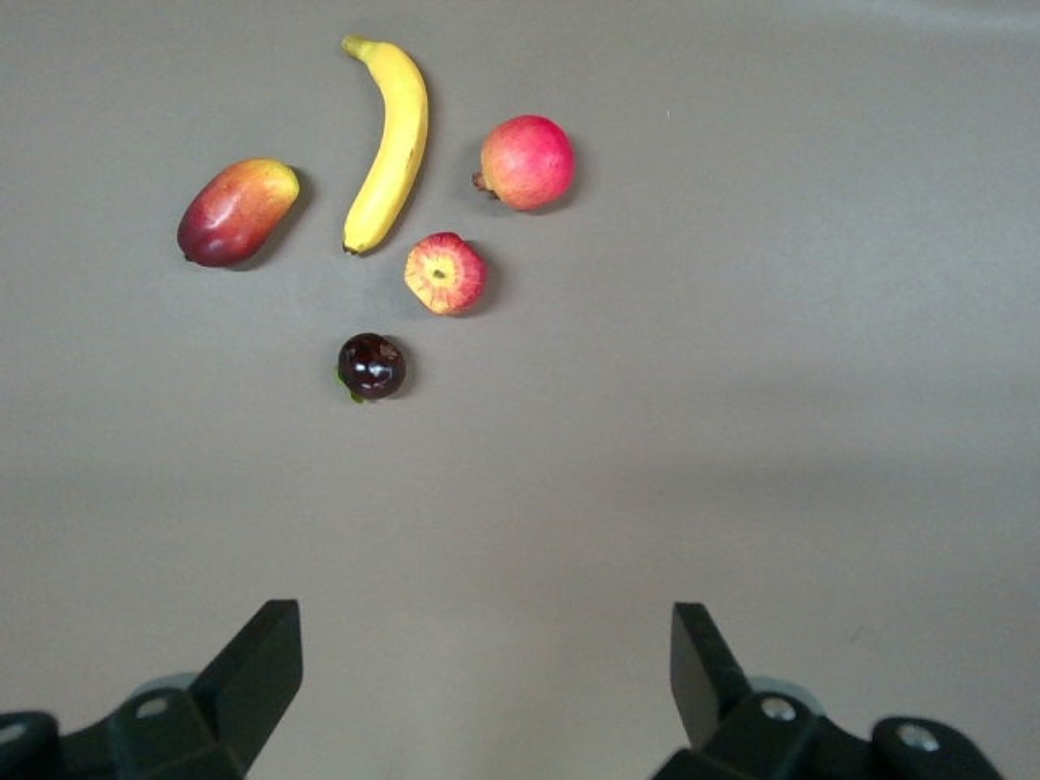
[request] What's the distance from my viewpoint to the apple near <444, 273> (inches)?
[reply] 20.8 in.
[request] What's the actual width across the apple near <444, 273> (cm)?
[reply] 6.9 cm.
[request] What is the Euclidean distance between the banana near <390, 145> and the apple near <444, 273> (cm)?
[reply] 12.5 cm.
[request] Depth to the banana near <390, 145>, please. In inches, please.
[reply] 21.4 in.
